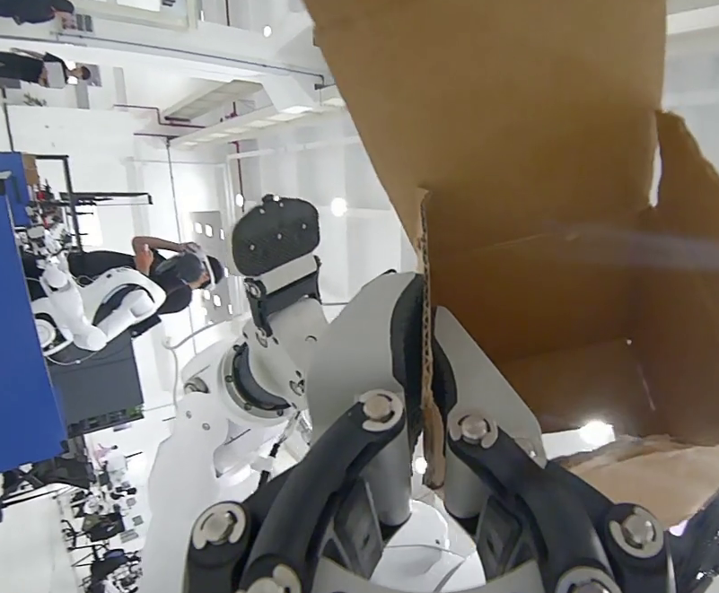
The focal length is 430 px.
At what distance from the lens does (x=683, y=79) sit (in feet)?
12.67

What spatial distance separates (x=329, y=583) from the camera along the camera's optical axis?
6.1cm

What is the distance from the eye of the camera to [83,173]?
6.53m

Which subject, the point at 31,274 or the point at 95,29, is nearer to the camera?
the point at 31,274

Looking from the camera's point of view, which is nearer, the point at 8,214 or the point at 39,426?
the point at 8,214

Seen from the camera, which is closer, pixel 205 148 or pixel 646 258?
pixel 646 258

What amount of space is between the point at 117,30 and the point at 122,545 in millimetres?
6485

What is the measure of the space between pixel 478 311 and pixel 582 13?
105mm

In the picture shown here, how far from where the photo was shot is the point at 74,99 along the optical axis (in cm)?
646.7

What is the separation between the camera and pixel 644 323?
161mm

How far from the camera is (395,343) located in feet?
0.34

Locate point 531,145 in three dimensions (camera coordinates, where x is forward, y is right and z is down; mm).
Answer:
(122, 50, -45)

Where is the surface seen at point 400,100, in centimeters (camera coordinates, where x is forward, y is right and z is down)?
(11.6, 1.1, -5.3)

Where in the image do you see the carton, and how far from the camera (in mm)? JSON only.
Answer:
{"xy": [550, 208], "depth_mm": 137}

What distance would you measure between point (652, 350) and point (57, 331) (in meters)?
2.50

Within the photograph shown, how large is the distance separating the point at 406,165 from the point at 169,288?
244.1 cm

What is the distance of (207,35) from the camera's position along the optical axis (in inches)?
220.49

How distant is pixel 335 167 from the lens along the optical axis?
656.8cm
